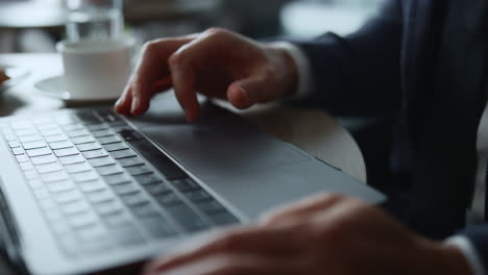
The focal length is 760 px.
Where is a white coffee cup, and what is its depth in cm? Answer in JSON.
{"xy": [96, 68], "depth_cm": 94.9}
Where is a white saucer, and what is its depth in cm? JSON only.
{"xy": [62, 92], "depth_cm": 94.5}
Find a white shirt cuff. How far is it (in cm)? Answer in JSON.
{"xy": [300, 68], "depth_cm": 94.0}
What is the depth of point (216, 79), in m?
0.916
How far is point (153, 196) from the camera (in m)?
0.638
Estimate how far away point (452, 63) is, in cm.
92.7
